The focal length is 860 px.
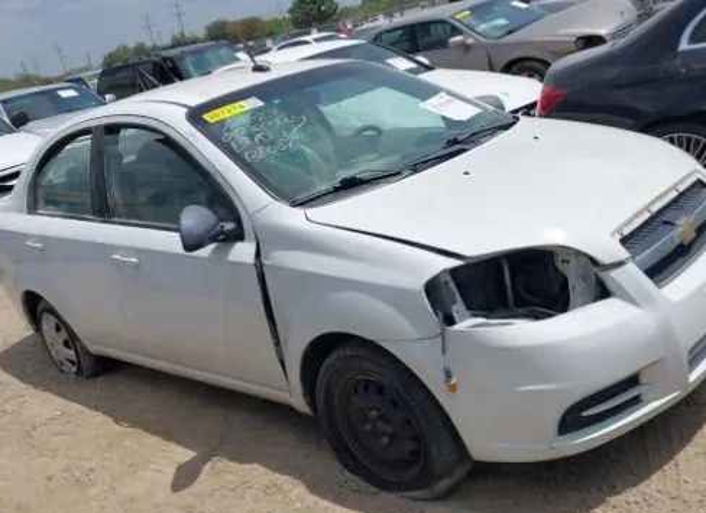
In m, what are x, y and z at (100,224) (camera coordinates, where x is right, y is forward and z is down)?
(-1.32, 4.48, -0.17)

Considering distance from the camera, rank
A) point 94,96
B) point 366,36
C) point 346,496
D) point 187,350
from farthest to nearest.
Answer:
point 366,36, point 94,96, point 187,350, point 346,496

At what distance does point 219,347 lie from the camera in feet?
13.0

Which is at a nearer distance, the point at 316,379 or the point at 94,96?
the point at 316,379

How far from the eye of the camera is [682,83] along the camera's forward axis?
5273mm

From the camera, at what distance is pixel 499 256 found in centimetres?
306

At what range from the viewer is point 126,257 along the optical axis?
13.9 ft

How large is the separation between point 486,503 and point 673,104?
3105 millimetres

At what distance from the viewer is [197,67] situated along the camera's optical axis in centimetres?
1493

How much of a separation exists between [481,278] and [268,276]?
92 centimetres

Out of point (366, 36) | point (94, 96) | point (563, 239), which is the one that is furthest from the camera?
point (366, 36)

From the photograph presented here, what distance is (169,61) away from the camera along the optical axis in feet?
48.3

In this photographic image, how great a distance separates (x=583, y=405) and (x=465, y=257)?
66 cm

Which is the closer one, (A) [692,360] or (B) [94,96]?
(A) [692,360]

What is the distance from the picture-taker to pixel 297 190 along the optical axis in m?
3.67

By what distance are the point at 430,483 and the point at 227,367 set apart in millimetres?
1185

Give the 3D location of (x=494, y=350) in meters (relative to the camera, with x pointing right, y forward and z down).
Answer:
(0.48, 2.90, 0.32)

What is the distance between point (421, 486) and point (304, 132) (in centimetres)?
170

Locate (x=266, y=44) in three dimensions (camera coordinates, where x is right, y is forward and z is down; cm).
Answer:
(-322, 3207, -793)

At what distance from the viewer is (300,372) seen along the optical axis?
360 centimetres

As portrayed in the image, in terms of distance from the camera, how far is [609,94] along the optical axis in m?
5.58

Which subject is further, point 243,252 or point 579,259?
point 243,252

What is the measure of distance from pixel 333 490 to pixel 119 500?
1095 mm
